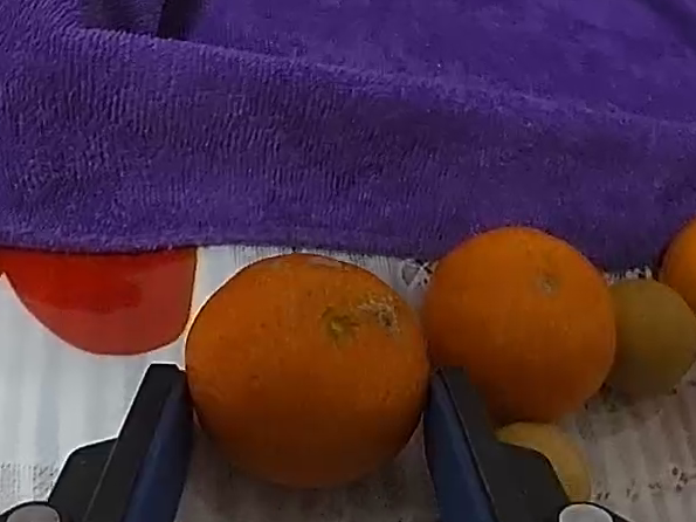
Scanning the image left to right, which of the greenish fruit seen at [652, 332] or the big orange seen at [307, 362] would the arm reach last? the greenish fruit
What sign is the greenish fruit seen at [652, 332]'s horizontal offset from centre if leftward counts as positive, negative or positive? negative
